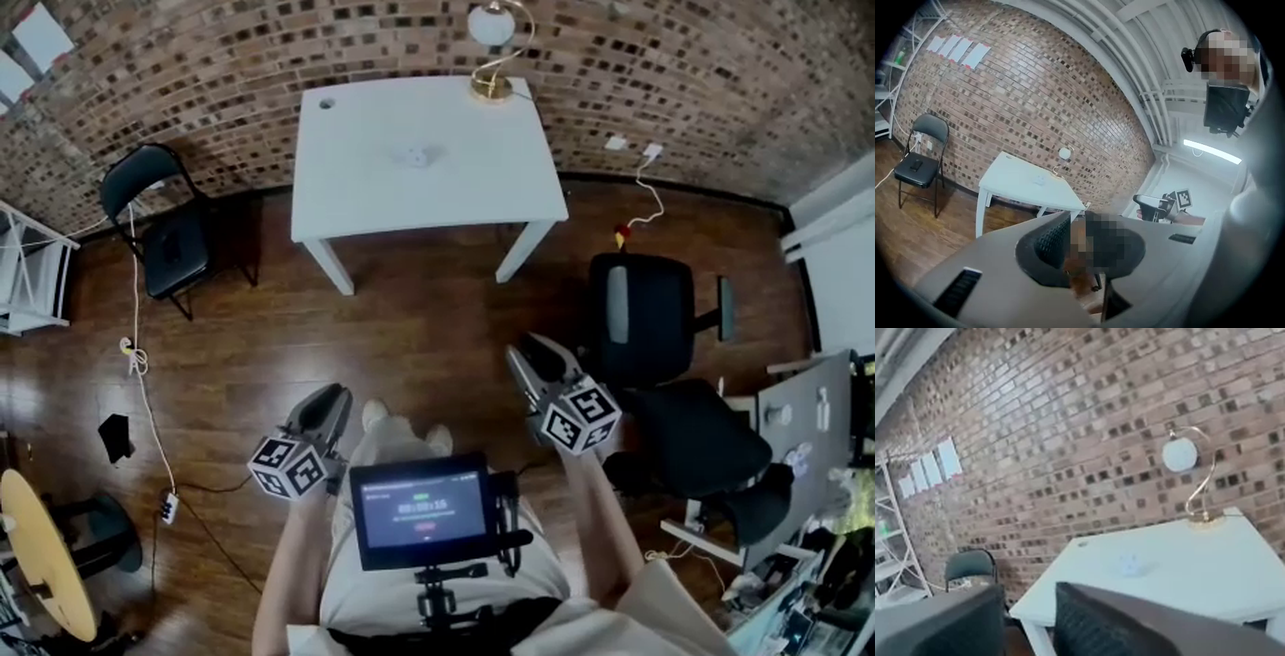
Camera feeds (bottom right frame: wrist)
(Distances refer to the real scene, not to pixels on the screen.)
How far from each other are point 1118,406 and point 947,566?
1.570m

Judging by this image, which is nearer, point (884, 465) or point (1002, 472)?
point (1002, 472)

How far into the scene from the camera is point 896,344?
1156mm

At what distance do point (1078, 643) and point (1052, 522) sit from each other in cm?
125.8

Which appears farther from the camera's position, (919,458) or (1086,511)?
(919,458)

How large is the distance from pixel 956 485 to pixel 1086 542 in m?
1.132

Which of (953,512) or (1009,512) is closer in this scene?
(1009,512)

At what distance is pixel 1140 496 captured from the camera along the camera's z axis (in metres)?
1.111

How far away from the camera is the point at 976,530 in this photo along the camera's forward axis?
5.256 ft

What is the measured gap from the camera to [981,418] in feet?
4.367

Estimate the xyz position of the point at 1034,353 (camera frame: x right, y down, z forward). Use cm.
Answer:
(-23.1, -78.4, 109.5)

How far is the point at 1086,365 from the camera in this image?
3.372 feet

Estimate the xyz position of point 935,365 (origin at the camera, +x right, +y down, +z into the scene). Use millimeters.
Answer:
(-1133, -1033, 1369)

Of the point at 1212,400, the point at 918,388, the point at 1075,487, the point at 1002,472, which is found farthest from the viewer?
the point at 918,388

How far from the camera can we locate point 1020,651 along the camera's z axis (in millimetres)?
1427

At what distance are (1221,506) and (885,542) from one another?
151.28 inches

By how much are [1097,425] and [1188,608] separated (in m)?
0.858

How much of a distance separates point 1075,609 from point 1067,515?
3.892 ft

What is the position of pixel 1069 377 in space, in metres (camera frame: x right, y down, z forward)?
(-0.036, -0.595, 1.070)

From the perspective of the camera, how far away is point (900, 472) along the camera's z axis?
1.896 metres

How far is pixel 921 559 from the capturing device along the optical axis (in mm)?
2124

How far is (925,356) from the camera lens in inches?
54.41

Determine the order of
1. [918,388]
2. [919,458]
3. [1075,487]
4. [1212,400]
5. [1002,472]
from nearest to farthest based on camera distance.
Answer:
[1212,400] → [1075,487] → [1002,472] → [918,388] → [919,458]
